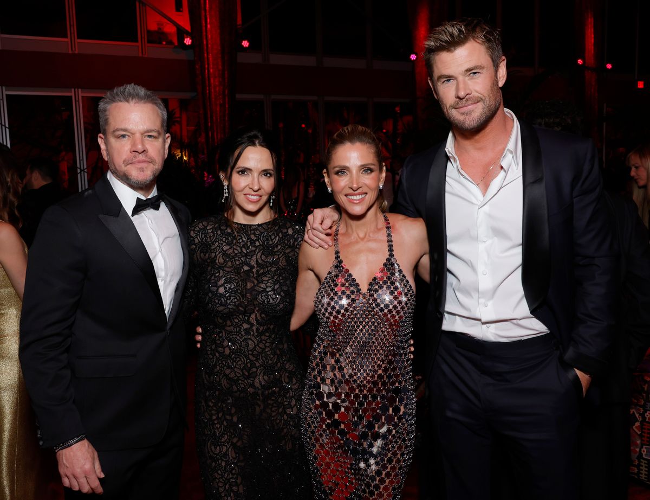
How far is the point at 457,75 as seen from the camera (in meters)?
1.98

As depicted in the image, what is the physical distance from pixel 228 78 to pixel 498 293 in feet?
21.5

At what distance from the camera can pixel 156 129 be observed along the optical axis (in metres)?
2.00

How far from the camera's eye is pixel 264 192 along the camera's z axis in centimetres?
241

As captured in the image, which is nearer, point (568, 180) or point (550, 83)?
point (568, 180)

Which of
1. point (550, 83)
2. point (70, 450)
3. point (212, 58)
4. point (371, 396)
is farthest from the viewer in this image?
point (550, 83)

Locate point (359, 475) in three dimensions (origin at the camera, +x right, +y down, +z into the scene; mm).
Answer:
(137, 894, 2283)

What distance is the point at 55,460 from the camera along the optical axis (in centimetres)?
296

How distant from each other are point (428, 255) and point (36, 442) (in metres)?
1.92

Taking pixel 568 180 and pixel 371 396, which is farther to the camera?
pixel 371 396

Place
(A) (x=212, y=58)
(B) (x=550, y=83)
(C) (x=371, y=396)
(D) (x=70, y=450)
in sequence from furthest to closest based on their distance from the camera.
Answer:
1. (B) (x=550, y=83)
2. (A) (x=212, y=58)
3. (C) (x=371, y=396)
4. (D) (x=70, y=450)

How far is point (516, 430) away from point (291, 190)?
3626 mm

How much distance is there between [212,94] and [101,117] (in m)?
5.93

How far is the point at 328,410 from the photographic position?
230 cm

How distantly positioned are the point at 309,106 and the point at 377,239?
28.6ft

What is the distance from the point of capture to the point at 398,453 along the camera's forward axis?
2281mm

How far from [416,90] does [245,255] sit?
26.7ft

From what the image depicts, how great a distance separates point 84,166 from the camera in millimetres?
8930

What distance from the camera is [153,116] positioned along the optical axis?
1990 mm

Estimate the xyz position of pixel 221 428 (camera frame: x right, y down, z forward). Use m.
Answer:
(-0.41, 0.70, 2.27)

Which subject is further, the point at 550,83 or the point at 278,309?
the point at 550,83

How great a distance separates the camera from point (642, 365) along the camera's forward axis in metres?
3.16

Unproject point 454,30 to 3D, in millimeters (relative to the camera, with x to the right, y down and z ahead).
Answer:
(441, -750, 1963)
